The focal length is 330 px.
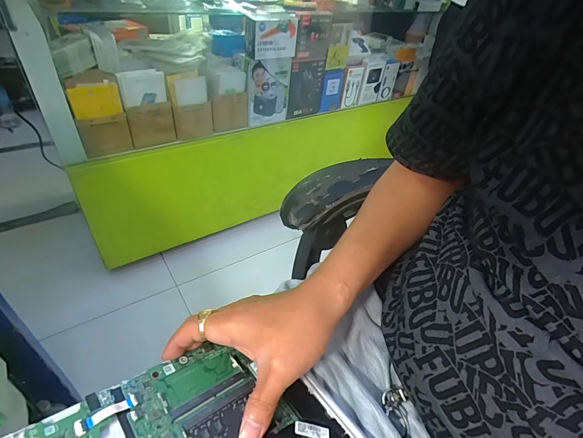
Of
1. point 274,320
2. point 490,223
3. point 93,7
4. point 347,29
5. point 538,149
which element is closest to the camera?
point 538,149

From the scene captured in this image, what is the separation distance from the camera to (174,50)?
0.892 metres

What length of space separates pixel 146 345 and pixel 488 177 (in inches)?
41.48

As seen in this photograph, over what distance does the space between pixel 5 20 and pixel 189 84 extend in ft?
1.355

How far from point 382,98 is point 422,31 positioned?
933 millimetres

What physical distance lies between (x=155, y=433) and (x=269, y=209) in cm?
115.3

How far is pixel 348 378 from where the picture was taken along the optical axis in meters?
0.311

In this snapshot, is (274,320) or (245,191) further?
(245,191)

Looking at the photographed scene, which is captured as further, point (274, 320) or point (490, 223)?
point (274, 320)

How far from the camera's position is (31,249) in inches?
49.00

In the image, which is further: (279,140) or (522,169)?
(279,140)

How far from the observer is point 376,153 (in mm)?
1560

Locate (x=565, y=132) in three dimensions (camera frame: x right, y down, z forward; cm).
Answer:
(16.1, -5.1, 19.2)

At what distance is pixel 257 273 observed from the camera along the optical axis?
1.235 m

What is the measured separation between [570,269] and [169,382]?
11.85 inches

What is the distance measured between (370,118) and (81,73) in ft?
3.596

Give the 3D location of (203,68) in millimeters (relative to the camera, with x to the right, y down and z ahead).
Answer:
(-255, -436, 947)

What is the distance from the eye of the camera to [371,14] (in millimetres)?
1464

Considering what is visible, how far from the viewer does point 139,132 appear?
898 mm

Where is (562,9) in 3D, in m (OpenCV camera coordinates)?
(0.147, -0.114, 0.177)

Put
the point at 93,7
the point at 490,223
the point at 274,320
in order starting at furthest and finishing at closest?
the point at 93,7
the point at 274,320
the point at 490,223

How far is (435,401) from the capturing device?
26.5cm

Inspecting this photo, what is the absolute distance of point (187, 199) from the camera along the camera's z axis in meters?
1.131
